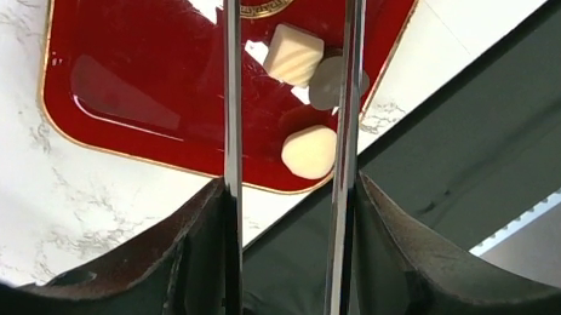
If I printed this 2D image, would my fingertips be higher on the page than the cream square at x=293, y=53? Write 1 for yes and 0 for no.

0.

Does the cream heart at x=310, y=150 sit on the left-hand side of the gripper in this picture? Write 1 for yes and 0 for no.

0

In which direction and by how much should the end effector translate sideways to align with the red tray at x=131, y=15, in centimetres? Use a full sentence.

The horizontal offset in the image from the tool tip to the red tray at x=131, y=15 is 8.2 centimetres left.

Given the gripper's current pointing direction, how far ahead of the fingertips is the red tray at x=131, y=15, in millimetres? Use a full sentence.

The along-axis distance from the fingertips to the red tray at x=131, y=15 works out to 119 millimetres.

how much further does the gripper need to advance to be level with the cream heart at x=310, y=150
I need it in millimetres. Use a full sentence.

Along the gripper's pointing direction, the cream heart at x=310, y=150 lies ahead of the fingertips by 82 millimetres.

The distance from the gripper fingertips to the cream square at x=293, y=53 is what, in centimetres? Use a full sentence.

The separation between the fingertips and the cream square at x=293, y=53 measures 11.1 centimetres.

